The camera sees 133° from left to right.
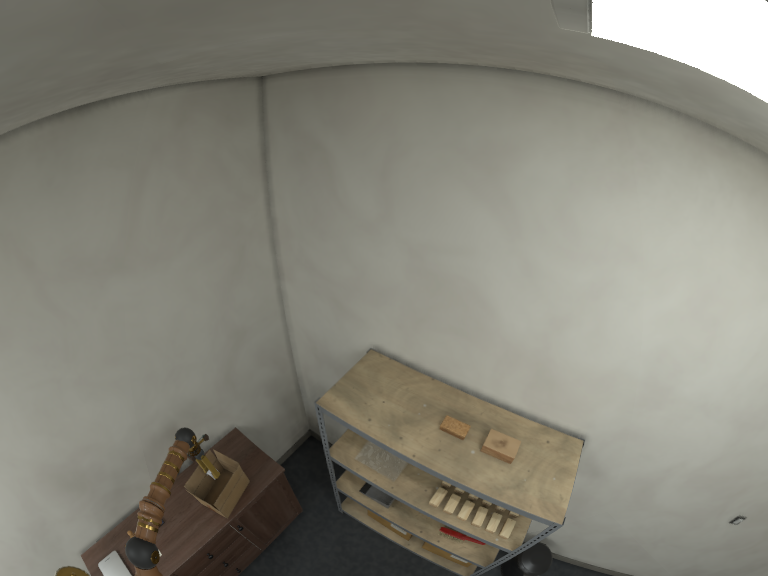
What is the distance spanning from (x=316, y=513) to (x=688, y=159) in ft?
9.40

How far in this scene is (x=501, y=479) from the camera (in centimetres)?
102.1

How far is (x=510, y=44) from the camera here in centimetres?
43.6

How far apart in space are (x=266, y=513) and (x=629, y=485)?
2033 mm

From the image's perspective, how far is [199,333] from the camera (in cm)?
143.9

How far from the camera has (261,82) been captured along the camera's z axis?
1.24 meters

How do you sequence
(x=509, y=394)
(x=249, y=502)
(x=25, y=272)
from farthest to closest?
(x=249, y=502) → (x=509, y=394) → (x=25, y=272)

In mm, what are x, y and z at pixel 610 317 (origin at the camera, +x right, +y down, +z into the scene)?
(735, 96, 898)

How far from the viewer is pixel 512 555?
110.6cm

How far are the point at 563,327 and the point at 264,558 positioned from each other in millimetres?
2423

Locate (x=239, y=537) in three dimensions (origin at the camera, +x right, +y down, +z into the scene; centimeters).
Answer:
(-84.7, 146.3, 142.2)

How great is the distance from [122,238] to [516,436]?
173.6cm

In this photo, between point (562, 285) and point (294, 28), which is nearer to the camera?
point (294, 28)

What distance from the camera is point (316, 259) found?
156.3 centimetres

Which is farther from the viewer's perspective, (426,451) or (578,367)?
(426,451)

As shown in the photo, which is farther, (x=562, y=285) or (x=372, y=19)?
(x=562, y=285)

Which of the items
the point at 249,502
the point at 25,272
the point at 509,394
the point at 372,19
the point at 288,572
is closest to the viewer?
the point at 372,19

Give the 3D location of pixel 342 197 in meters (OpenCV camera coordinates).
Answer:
(-0.168, -0.367, 1.301)

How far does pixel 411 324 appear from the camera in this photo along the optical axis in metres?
1.41

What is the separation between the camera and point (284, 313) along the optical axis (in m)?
1.95

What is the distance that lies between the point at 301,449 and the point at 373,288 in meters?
1.90

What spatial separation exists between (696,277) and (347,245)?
4.329 ft

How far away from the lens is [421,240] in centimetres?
118.9
